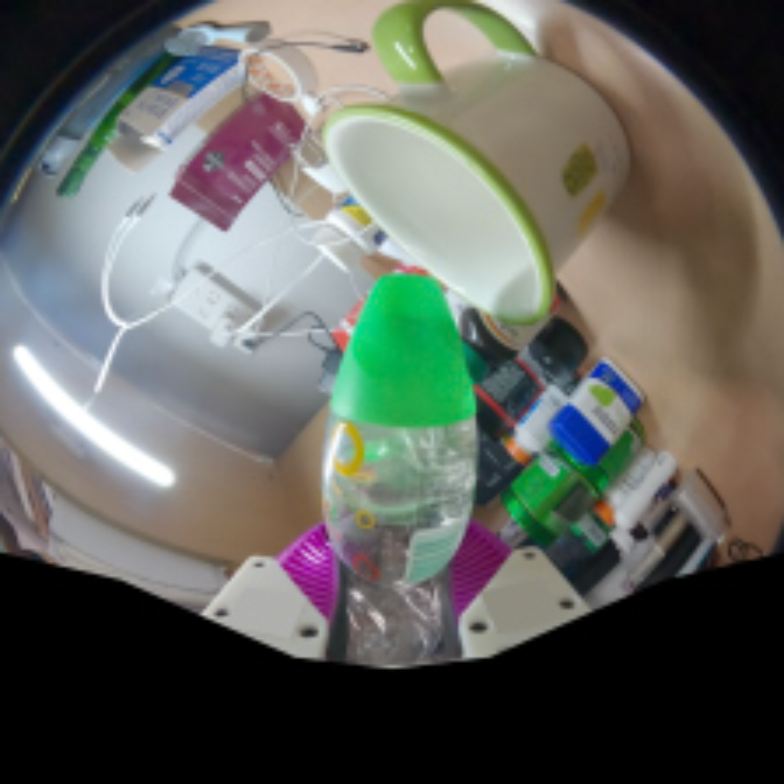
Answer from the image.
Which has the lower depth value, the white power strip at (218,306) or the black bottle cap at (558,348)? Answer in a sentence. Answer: The black bottle cap sits closer.
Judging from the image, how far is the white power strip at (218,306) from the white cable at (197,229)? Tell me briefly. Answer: Roughly 149 mm in a straight line.
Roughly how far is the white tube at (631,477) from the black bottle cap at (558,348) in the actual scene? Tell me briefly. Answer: Approximately 181 mm.
